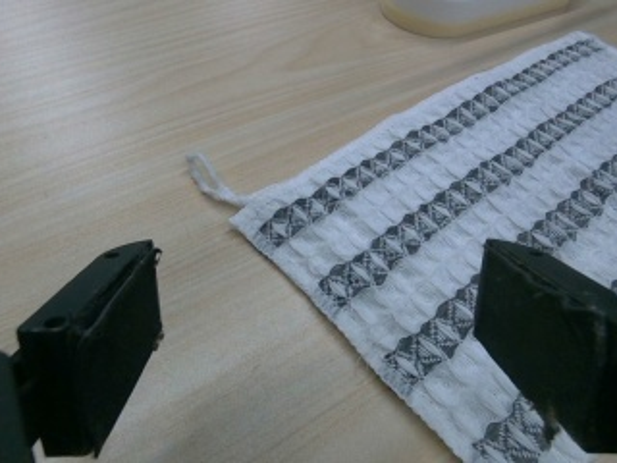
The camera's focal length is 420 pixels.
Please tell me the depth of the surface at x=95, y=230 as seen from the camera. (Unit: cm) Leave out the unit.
15.7
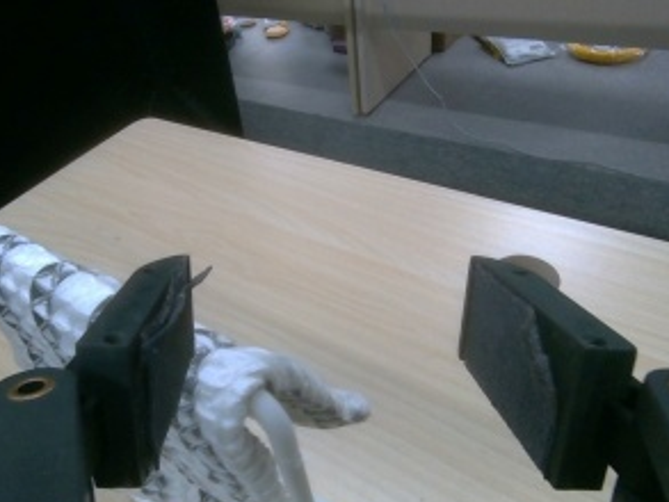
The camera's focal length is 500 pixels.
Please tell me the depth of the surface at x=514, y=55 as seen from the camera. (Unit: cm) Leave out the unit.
202.8
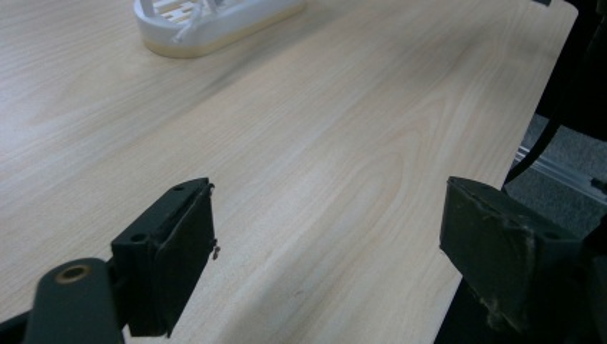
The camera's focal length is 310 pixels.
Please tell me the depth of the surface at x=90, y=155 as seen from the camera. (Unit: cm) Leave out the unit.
17.4
